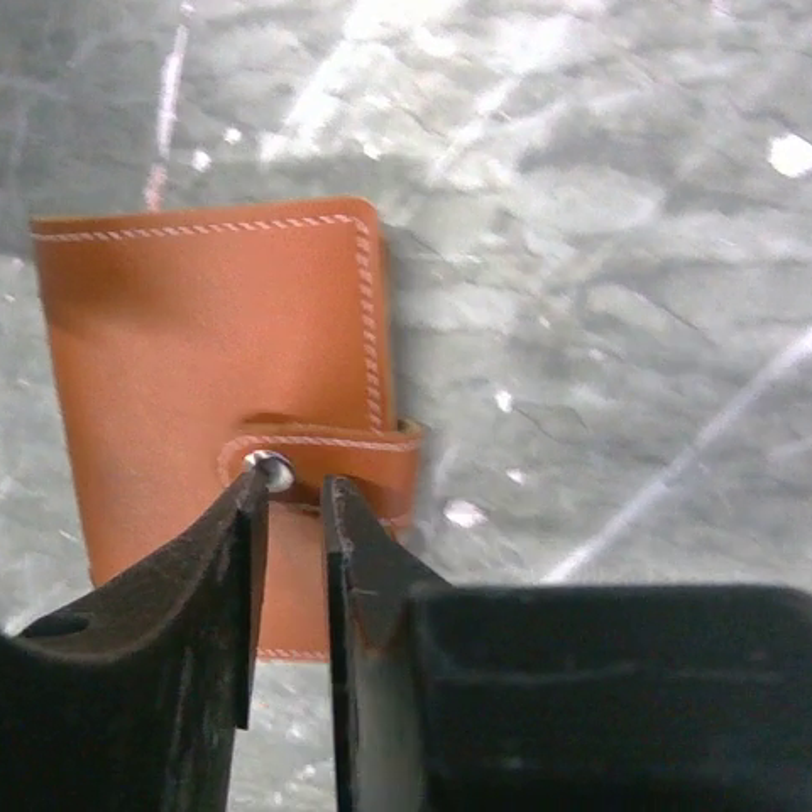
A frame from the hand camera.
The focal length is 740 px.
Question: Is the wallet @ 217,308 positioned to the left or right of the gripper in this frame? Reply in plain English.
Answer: Left, judging by the image.

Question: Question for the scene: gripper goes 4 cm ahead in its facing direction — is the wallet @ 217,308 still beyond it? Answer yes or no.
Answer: No.

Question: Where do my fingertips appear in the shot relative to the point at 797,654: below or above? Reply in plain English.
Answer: In the shot, the fingertips are above the point at 797,654.

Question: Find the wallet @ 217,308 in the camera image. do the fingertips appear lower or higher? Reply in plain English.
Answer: The fingertips are lower in the camera image.

